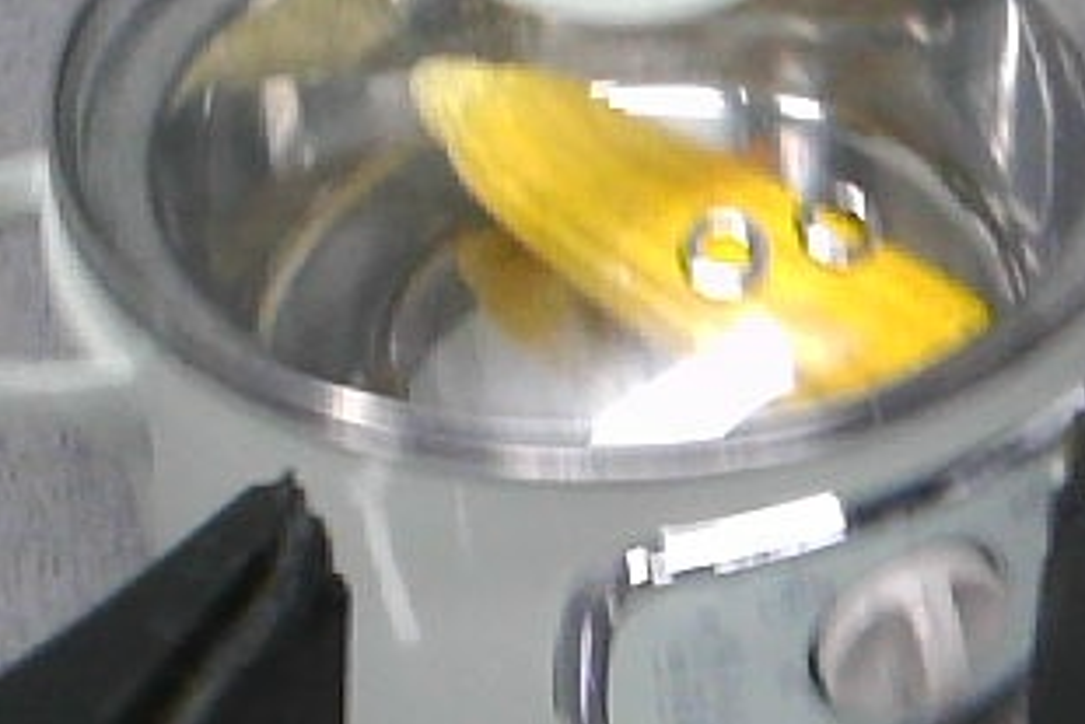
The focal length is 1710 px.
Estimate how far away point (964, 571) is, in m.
0.308
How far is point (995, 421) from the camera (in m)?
0.304
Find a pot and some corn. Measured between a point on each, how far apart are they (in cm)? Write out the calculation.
Pot: pixel (628, 173), depth ~ 39.9 cm
Corn: pixel (680, 236), depth ~ 38.5 cm
Offset across the image ~ 1.9 cm
Depth offset = 39.9 - 38.5 = 1.4 cm
Distance = sqrt(offset across the image**2 + depth offset**2) = sqrt(1.9**2 + 1.4**2) = 2.4 cm
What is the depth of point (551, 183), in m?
0.404
